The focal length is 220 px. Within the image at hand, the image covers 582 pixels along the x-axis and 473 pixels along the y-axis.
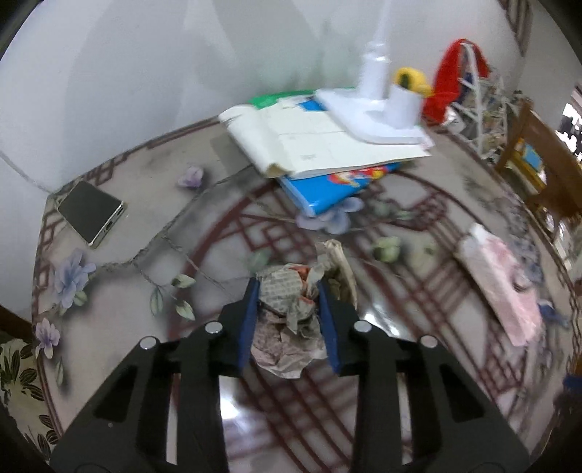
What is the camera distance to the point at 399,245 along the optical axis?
0.722 ft

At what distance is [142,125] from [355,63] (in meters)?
0.494

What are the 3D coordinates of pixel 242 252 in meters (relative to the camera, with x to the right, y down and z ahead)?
(-0.044, 0.022, 0.209)

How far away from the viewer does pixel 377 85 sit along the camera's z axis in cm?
31.5

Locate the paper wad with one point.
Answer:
(291, 320)

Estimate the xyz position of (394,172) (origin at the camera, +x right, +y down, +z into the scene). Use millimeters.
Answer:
(152, -81, 291)

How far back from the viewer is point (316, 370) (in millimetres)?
150

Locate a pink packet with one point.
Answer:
(501, 280)

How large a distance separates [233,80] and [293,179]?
26.9cm

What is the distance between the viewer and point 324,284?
0.111 meters

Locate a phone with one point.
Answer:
[91,211]

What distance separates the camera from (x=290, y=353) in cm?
10.4

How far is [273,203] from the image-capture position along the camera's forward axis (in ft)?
0.806

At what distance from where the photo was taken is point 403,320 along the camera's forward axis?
173 mm

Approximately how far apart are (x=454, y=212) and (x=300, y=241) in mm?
228

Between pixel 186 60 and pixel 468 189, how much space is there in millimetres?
525

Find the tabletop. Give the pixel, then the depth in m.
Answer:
[145,203], 0.242 m

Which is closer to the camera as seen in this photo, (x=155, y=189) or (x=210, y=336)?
(x=210, y=336)

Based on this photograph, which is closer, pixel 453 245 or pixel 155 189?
pixel 453 245

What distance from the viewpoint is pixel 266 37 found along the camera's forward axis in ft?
0.979

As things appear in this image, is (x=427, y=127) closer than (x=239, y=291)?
No
